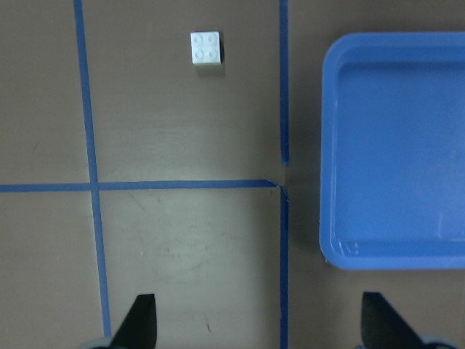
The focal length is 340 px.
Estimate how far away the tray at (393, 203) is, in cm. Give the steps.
Real span: about 25.8 cm
Edge pixels: (392, 33), (392, 268)
Span in the image = 268 - 33 = 235 px
Distance from the camera = focal length * real span / span in the image = 340 * 25.8 / 235 = 37.3 cm
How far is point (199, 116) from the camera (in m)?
0.40
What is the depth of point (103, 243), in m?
0.43
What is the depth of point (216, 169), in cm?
40.8
